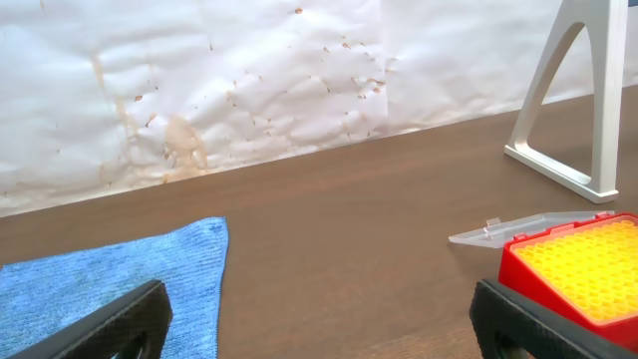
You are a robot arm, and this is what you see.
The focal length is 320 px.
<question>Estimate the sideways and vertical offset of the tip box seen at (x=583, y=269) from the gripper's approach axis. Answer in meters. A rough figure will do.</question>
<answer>Go 0.19 meters right and 0.09 meters down.</answer>
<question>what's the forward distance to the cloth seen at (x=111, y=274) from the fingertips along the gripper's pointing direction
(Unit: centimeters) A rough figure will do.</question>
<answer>Something like 20 centimeters.</answer>
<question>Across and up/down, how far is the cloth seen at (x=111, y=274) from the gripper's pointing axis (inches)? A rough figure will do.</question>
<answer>Move 10 inches left and 8 inches down.</answer>
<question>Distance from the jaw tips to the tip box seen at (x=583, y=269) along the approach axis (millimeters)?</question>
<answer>Approx. 122 millimeters.</answer>
